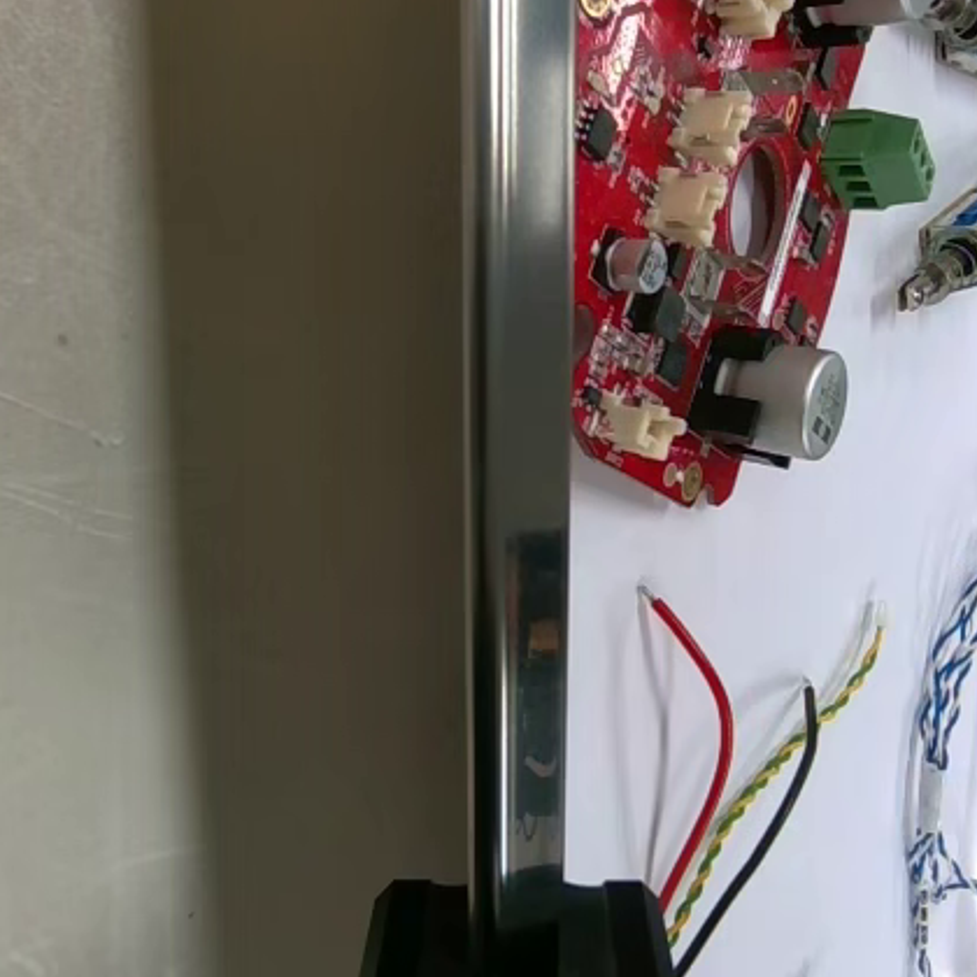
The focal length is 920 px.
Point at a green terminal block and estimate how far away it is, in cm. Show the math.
Position in the image: (861, 161)
Opposite edges: (874, 113), (881, 208)
Size in pixels = √((881 - 874)² + (208 - 113)²) = 95 px
Real size ≈ 1.7 cm
Distance from the camera = focal length × real size / size in pixels = 920 × 1.7 / 95 = 16.5 cm
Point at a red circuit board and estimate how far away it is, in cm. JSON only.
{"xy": [659, 52], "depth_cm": 12.9}
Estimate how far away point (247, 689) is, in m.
0.124
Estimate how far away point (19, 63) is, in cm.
9.5
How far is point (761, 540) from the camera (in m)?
0.190
